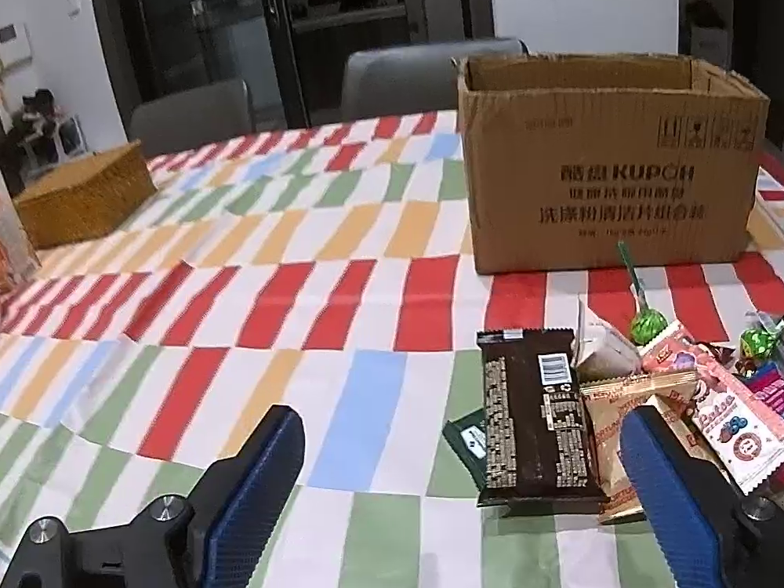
The dark brown snack pack at (539, 455) and the woven box at (85, 197) are 26.7 in apart.
The dark brown snack pack at (539, 455) is roughly 2.1 in across.
Measured from the camera, the farther of the woven box at (85, 197) and the dark brown snack pack at (539, 455) is the woven box.
The depth of the cardboard box at (582, 151) is 12.5 in.
